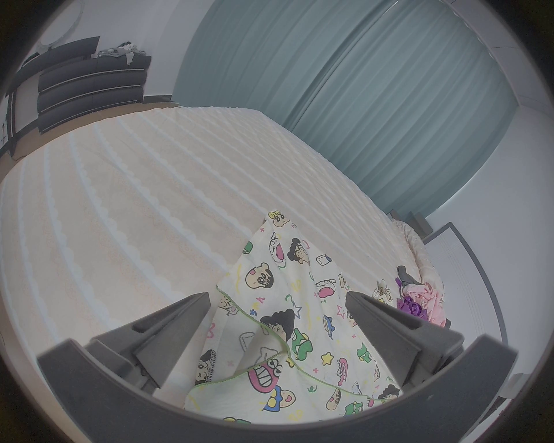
Input: Depth of the surface at (209, 164) from the viewer in centimetres?
Output: I'd say 32.8 cm.
Input: Please tell me whether the surface at (198, 184) or the surface at (209, 343) is farther from the camera.
Output: the surface at (198, 184)
Input: Give me the range from the camera to the surface at (224, 353). Use centimetres.
Output: 13.3 cm from the camera.
